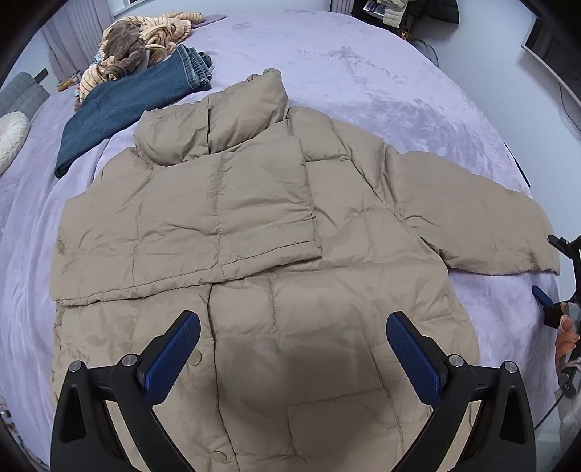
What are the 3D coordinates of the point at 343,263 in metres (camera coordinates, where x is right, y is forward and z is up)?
(0.047, 0.207, -0.012)

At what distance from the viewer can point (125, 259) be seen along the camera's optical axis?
0.198m

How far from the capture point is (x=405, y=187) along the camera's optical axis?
0.231 metres

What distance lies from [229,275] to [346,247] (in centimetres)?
11.2

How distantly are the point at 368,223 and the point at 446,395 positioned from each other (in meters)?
0.189

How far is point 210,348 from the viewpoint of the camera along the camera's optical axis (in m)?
0.173

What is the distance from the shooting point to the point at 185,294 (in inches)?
7.48

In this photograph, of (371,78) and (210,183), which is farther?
(371,78)

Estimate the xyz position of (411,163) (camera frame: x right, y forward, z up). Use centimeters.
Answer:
(15.3, 24.6, 11.2)

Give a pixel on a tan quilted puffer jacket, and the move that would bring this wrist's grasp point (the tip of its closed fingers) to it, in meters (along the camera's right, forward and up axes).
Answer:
(261, 232), offset (-0.030, 0.086, 0.052)

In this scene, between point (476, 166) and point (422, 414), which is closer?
point (422, 414)

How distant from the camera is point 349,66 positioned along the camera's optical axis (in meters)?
0.397

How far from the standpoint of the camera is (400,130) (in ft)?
0.997

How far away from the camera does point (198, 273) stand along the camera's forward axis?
0.643 feet

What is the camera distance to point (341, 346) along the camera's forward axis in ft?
0.578

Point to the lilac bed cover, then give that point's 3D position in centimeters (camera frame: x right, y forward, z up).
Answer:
(363, 65), at (17.7, 40.4, 46.2)

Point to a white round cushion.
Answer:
(11,138)

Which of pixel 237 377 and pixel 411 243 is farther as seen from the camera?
pixel 411 243

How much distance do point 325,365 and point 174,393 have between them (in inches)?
5.23

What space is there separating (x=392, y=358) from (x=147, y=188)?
1.058 ft
